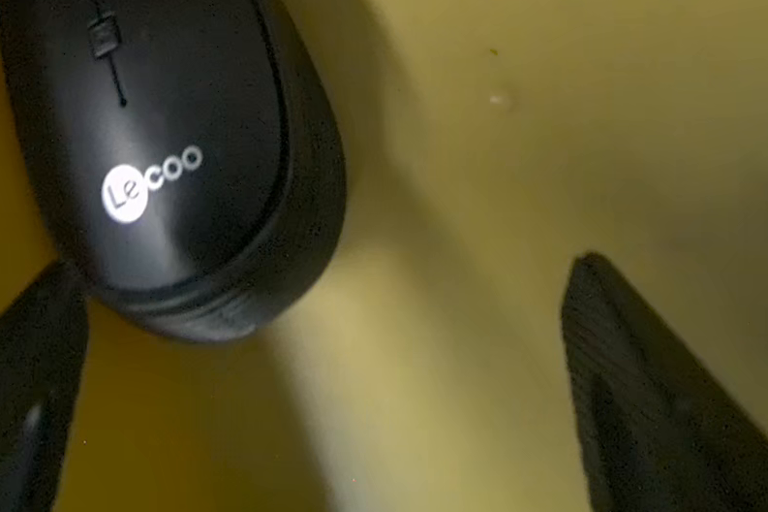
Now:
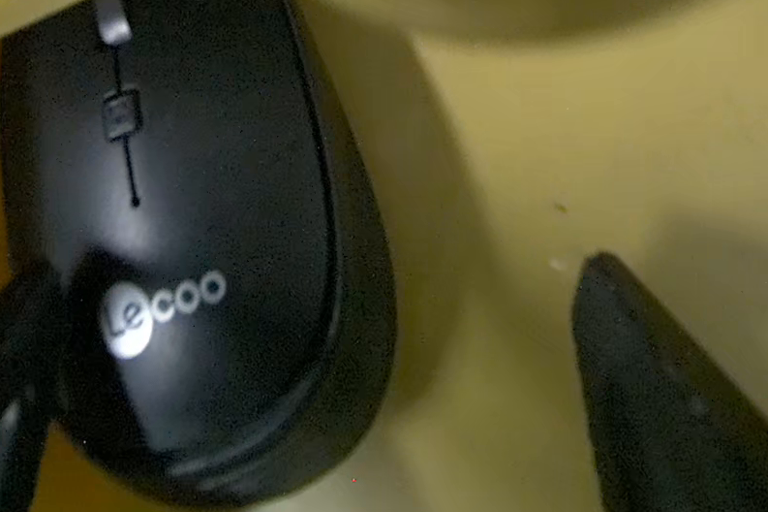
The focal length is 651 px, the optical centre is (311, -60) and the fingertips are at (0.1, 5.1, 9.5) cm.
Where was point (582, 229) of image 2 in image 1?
[515, 65]
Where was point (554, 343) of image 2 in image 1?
[496, 156]
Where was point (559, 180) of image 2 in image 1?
[490, 33]
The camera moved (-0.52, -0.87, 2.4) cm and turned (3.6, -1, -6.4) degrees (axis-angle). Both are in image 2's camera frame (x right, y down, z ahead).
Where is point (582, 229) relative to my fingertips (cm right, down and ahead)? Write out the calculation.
Same point in image 1: (515, 65)
Lens distortion: small, but non-square pixels can throw off triangulation
Depth by eye: about 11.0 cm
Right of the camera: about 4.6 cm
Down from the camera: about 4.6 cm
Offset = (right, down, depth) - fingertips = (4.6, 4.6, 11.0) - (0.1, 5.1, 9.5) = (4.5, -0.5, 1.5) cm
Between the fingers? no
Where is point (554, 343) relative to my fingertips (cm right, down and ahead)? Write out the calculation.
Same point in image 1: (496, 156)
Lens distortion: small
Without the rotation = (496, 156) rotated by (-3.6, 1, 6.4) degrees = (485, 224)
Parallax in y = 224 - 343 = -119 px
Pixels from centre = 224 - (-60) = 284 px
Depth = (focal length * move down - pixels from centre * move ahead) / parallax = (651 * (-0.87) - 284 * 2.4) / (-119) = (-566.37 - 681.6) / (-119) = -1247.97 / (-119) = 10.5 cm
Right of the camera: about 3.9 cm
Down from the camera: about 6.1 cm
Offset = (right, down, depth) - fingertips = (3.9, 6.1, 10.5) - (0.1, 5.1, 9.5) = (3.8, 1.0, 1.0) cm
Between the fingers? maybe
